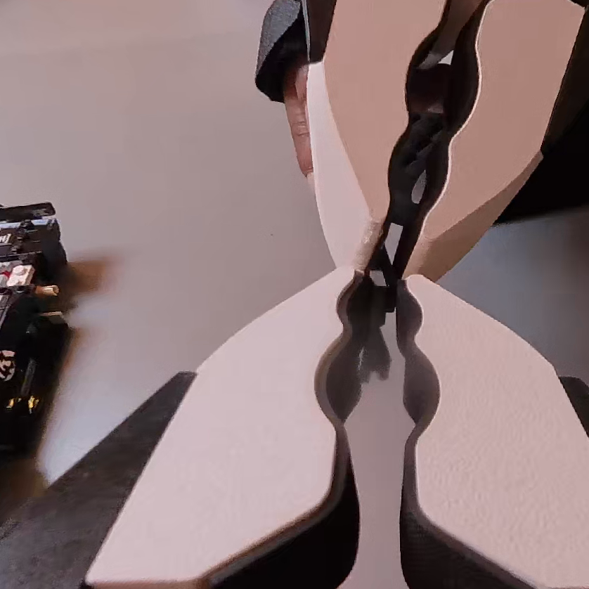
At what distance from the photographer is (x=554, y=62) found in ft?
0.47

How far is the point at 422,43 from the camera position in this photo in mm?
140

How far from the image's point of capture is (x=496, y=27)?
5.60 inches

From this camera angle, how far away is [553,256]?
0.26m

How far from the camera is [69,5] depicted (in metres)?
0.55

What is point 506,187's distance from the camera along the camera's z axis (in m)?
0.14

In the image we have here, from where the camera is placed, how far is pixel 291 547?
0.07m

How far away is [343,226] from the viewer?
0.14 metres

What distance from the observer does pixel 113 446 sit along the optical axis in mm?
84
